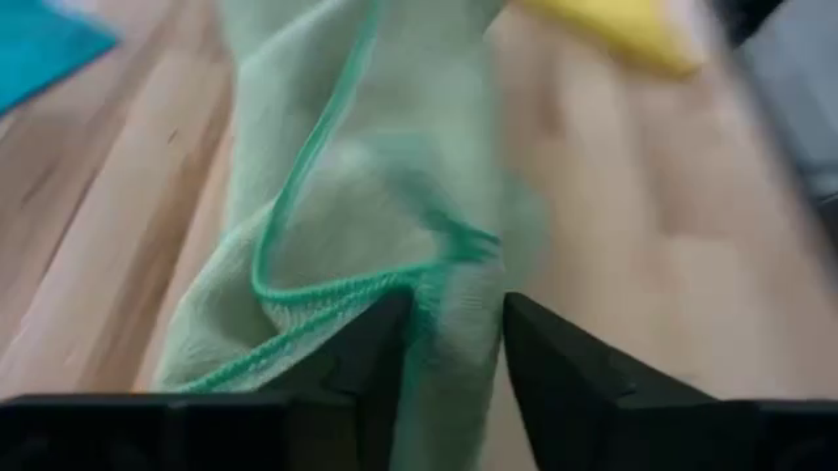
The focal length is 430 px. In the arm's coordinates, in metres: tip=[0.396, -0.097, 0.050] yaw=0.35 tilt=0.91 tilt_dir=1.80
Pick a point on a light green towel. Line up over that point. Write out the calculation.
Light green towel: at (376, 204)
Where the gripper would land: (461, 313)
Gap right in the image ≈ -0.024 m
Gap up in the image ≈ 0.036 m
Image right, in the arm's axes = (cos(yaw), sin(yaw)) = (cos(0.35), sin(0.35)) = (0.939, 0.343)
Image up, in the arm's axes = (-sin(yaw), cos(yaw)) = (-0.343, 0.939)
Move = gap right × image right + gap up × image up = -0.024 × (0.939, 0.343) + 0.036 × (-0.343, 0.939) = (-0.035, 0.026) m
New position = tip + move = (0.396, -0.097) + (-0.035, 0.026) = (0.361, -0.071) m
Length of the move = √((-0.035)² + 0.026²) = 0.044 m
Lined up before moving (within 0.02 m)? 0.044 ≥ 0.02, so no
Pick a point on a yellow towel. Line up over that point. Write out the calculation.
Yellow towel: at (626, 21)
Where the gripper would land: (461, 313)
Gap right in the image ≈ 0.146 m
Gap up in the image ≈ 0.252 m
Image right, in the arm's axes = (cos(yaw), sin(yaw)) = (cos(0.35), sin(0.35)) = (0.939, 0.343)
Image up, in the arm's axes = (-sin(yaw), cos(yaw)) = (-0.343, 0.939)
Move = gap right × image right + gap up × image up = 0.146 × (0.939, 0.343) + 0.252 × (-0.343, 0.939) = (0.051, 0.287) m
New position = tip + move = (0.396, -0.097) + (0.051, 0.287) = (0.447, 0.190) m
Length of the move = √(0.051² + 0.287²) = 0.291 m
Lined up before moving (within 0.02 m)? 0.291 ≥ 0.02, so no
